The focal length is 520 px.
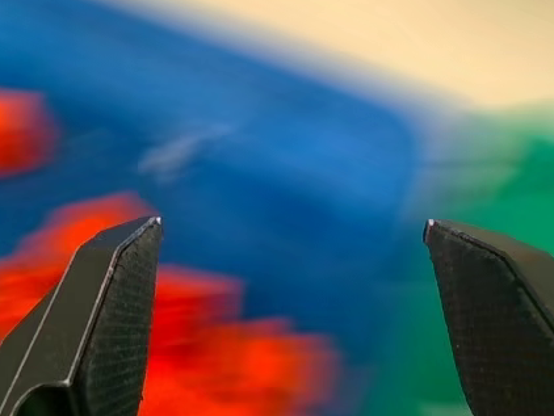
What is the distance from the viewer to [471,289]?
89mm

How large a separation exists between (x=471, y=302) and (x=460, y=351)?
11mm

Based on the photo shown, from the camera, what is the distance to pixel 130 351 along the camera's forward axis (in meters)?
0.077

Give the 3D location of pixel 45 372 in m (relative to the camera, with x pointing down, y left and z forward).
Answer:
(0.019, 0.027, 0.057)

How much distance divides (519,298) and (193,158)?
0.149m

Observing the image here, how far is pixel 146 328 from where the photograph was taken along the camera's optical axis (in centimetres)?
8.8

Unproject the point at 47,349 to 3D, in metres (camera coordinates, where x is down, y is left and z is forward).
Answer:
(0.017, 0.028, 0.060)

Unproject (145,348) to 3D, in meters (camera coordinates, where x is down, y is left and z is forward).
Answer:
(0.024, 0.022, 0.086)

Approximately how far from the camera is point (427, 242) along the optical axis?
10.9 centimetres

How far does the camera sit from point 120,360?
7.2cm

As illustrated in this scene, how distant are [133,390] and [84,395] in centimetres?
2.0

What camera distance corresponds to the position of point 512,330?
0.076 metres

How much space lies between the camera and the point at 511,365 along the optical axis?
7.6 centimetres

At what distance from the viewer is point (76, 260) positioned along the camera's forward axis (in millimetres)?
73

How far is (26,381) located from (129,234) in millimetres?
31

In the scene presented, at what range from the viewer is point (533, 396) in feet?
0.234
